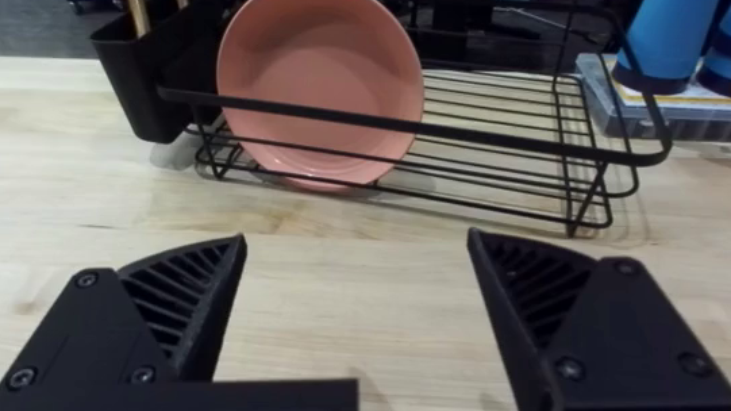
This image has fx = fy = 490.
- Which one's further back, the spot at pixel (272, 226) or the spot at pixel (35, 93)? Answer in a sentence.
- When the spot at pixel (272, 226) and the spot at pixel (35, 93) are compared by camera distance, the farther is the spot at pixel (35, 93).
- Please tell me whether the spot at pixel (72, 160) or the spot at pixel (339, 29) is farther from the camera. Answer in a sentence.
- Of the pair the spot at pixel (72, 160) and the spot at pixel (339, 29), the one farther out is the spot at pixel (72, 160).
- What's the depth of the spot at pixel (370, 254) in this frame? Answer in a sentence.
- The spot at pixel (370, 254) is at a depth of 0.391 m.
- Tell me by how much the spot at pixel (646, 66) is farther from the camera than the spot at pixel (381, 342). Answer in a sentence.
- The additional distance from the camera to the spot at pixel (646, 66), beyond the spot at pixel (381, 342), is 0.175 m.
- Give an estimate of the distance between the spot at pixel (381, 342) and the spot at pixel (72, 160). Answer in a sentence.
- In the real scene, the spot at pixel (381, 342) and the spot at pixel (72, 160) are separated by 0.360 m, point to point.
